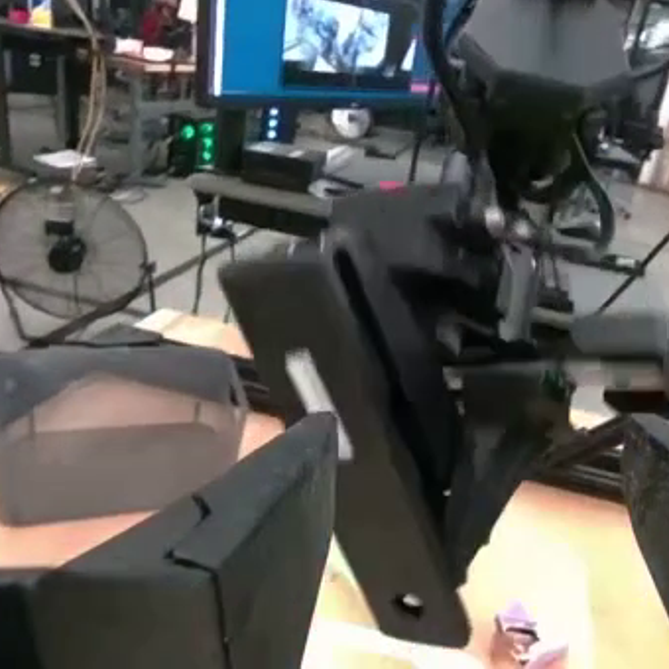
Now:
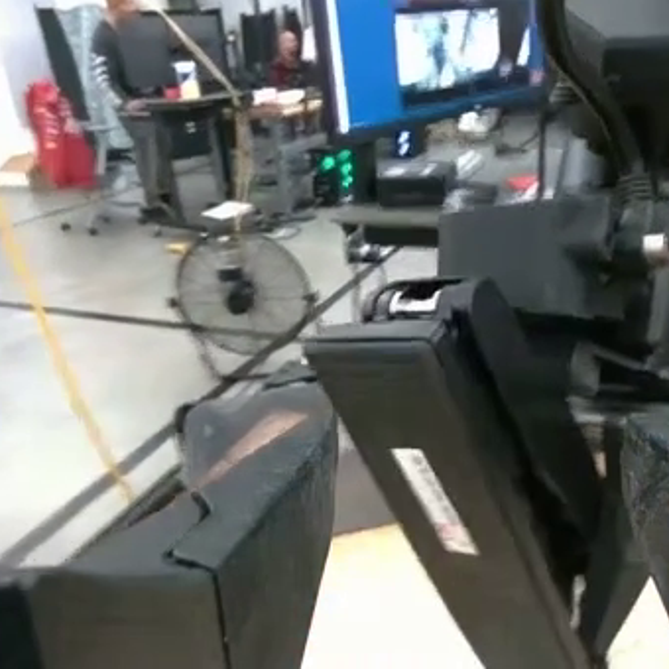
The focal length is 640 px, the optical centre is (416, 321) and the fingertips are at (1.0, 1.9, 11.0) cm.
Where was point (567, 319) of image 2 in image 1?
[430, 277]
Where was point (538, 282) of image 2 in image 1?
[407, 242]
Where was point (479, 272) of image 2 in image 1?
[355, 227]
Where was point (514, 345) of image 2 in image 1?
[385, 296]
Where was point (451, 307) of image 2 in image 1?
[336, 247]
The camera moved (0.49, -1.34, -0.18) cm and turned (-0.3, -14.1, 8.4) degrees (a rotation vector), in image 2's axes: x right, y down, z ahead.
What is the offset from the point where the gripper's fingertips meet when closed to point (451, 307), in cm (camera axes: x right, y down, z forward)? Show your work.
Same point in image 1: (336, 247)
Lens distortion: small
Without the rotation = (336, 247) rotated by (0.3, 14.1, -8.4) degrees = (484, 245)
Parallax in y = 245 − 307 = -62 px
Pixels from centre = 245 − 321 = -76 px
Depth = (focal length × move down − pixels from centre × move ahead) ÷ parallax = (640 × (-1.34) − (-76) × (-0.18)) ÷ (-62) = (-857.6 − 13.68) ÷ (-62) = -871.28 ÷ (-62) = 14.1 cm
Right of the camera = (x − centre x) × depth ÷ focal length = (451 − 416) × 14.1 ÷ 640 = 0.8 cm
Down from the camera = (y − centre y) × depth ÷ focal length = (307 − 321) × 14.1 ÷ 640 = -0.3 cm
From the fingertips = (right, down, depth) − fingertips = (0.8, -0.3, 14.1) − (1.0, 1.9, 11.0) = (-0.2, -2.2, 3.1) cm
Would closing now pinch that exact spot? no
